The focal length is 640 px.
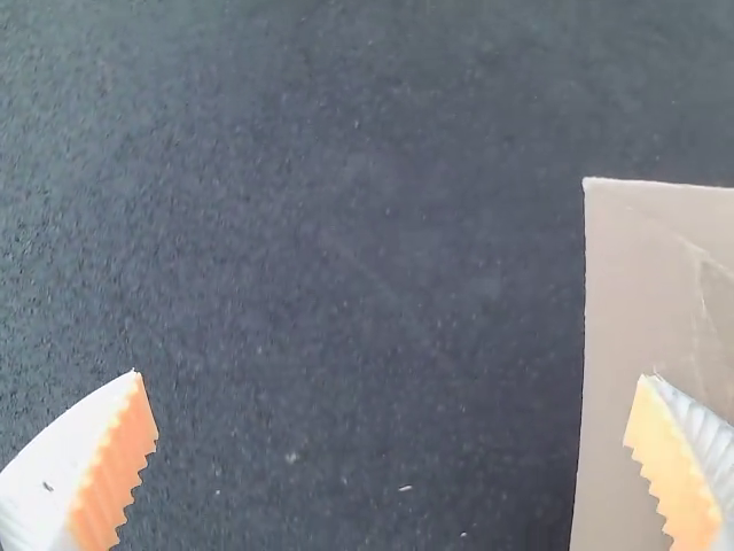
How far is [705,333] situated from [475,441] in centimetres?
13.4

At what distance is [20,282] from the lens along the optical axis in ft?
0.840

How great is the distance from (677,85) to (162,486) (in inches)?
14.36

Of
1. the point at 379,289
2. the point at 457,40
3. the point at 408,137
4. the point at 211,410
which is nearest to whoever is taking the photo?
the point at 211,410

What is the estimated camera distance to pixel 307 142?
297 mm

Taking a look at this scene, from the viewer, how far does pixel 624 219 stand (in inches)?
6.04

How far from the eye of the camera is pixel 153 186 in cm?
28.0

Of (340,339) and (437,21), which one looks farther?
(437,21)

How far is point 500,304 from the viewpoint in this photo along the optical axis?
0.932ft

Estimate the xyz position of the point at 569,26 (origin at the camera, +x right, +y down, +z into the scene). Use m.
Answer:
(0.107, -0.160, 0.346)

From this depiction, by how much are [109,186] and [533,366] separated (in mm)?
219

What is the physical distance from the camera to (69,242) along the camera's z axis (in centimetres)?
26.6

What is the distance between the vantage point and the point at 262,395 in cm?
25.8

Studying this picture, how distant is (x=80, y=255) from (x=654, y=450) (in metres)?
0.255

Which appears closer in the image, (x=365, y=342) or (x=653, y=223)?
(x=653, y=223)

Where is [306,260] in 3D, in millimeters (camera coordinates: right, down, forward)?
(-39, -12, 279)

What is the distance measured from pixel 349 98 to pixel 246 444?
0.175 meters

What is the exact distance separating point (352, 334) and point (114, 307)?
0.110m

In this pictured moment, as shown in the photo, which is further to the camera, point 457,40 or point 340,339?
point 457,40

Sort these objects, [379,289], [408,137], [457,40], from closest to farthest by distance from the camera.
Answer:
1. [379,289]
2. [408,137]
3. [457,40]

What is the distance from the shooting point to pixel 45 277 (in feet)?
0.850

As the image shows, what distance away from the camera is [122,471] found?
107 millimetres

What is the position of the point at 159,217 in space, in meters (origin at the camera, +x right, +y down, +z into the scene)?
(-0.110, -0.032, 0.276)
